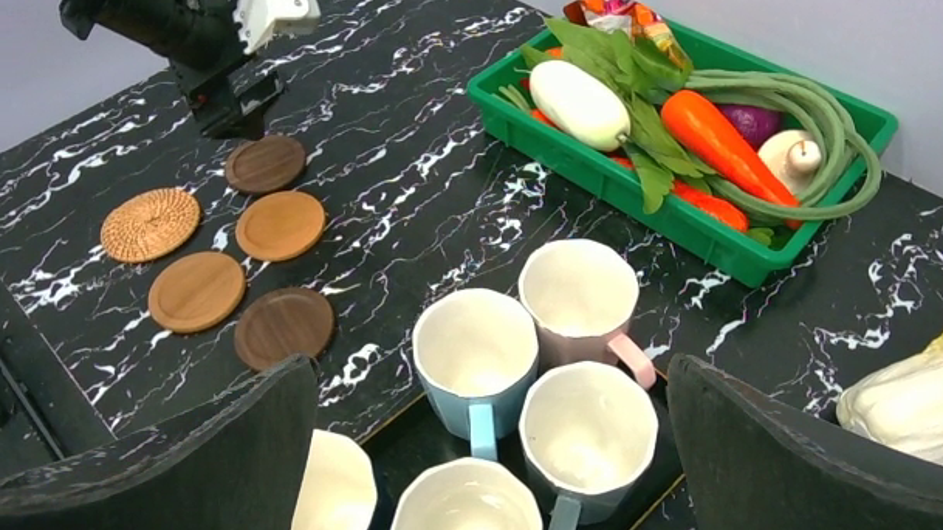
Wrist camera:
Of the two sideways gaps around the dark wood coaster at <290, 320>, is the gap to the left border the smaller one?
Yes
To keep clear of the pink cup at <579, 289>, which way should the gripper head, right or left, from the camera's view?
Left
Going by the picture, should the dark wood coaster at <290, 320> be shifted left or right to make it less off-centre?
Right
